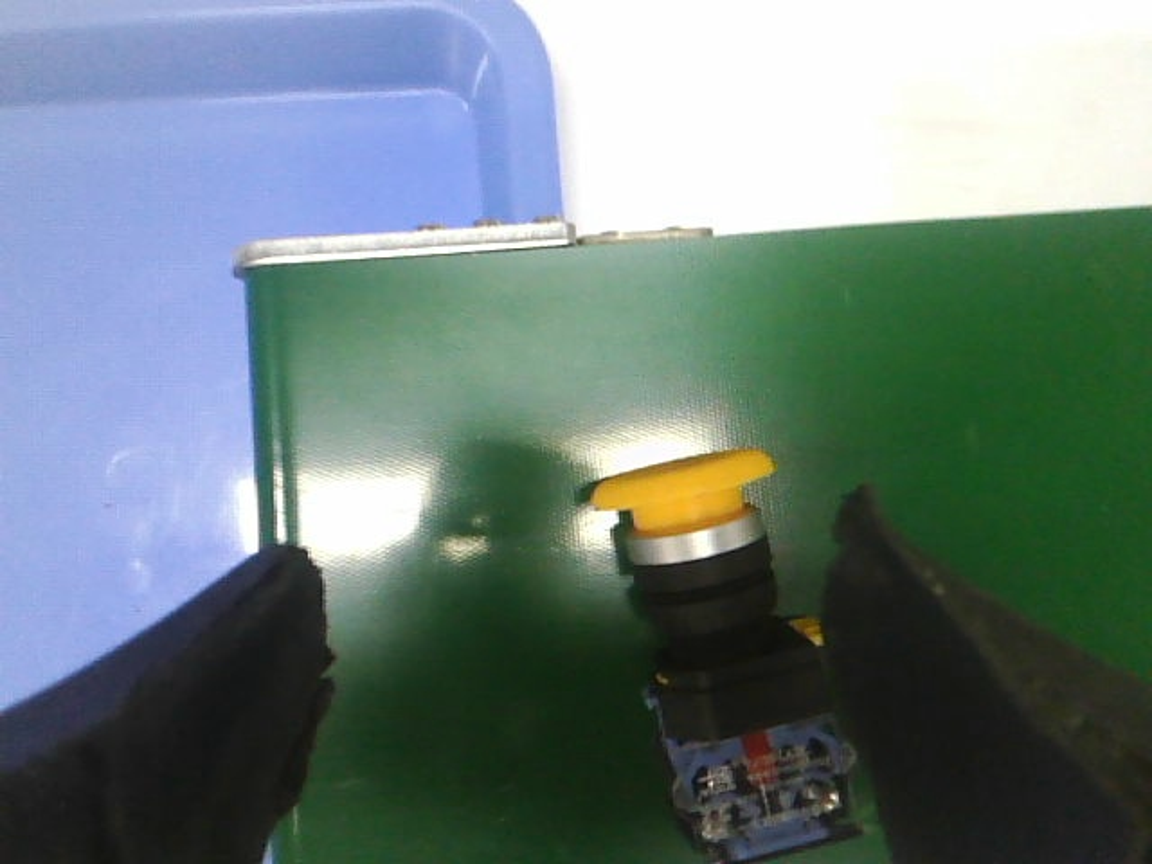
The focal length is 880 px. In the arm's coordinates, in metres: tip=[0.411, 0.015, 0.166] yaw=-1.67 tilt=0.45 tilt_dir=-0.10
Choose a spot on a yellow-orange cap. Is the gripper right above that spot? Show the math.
Yellow-orange cap: at (693, 494)
Going straight down, the gripper lands at: (562, 580)
Error right in the picture: about 0.026 m
Error up in the picture: about 0.020 m
Picture right, in the arm's axes = (cos(yaw), sin(yaw)) = (cos(-1.67), sin(-1.67)) = (-0.099, -0.995)
Picture up, in the arm's axes = (-sin(yaw), cos(yaw)) = (0.995, -0.099)
Move = error right * picture right + error up * picture up = 0.026 * (-0.099, -0.995) + 0.020 * (0.995, -0.099) = (0.017, -0.028) m
Target = tip + move = (0.411, 0.015) + (0.017, -0.028) = (0.428, -0.013) m
Length of the move = sqrt(0.017^2 + (-0.028)^2) = 0.033 m
Lined up (within 0.02 m)? 0.033 >= 0.02, so no
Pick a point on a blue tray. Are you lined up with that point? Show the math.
Blue tray: at (173, 134)
Going straight down, the gripper lands at: (562, 580)
Error right in the picture: about -0.118 m
Error up in the picture: about 0.120 m
Picture right, in the arm's axes = (cos(yaw), sin(yaw)) = (cos(-1.67), sin(-1.67)) = (-0.099, -0.995)
Picture up, in the arm's axes = (-sin(yaw), cos(yaw)) = (0.995, -0.099)
Move = error right * picture right + error up * picture up = -0.118 * (-0.099, -0.995) + 0.120 * (0.995, -0.099) = (0.131, 0.106) m
Target = tip + move = (0.411, 0.015) + (0.131, 0.106) = (0.542, 0.121) m
Length of the move = sqrt(0.131^2 + 0.106^2) = 0.169 m
Lined up (within 0.02 m)? 0.169 >= 0.02, so no
